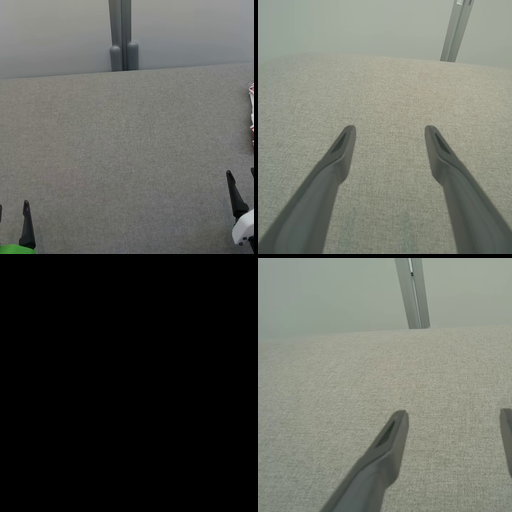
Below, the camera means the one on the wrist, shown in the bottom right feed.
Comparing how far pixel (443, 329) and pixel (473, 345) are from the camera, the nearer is pixel (473, 345).
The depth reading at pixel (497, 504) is 14.6 cm.
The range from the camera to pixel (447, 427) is 21.0 cm.
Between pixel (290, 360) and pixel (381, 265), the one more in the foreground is pixel (290, 360).
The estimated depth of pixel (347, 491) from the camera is 7.2 cm.
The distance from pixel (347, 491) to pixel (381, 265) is 72.9 cm.
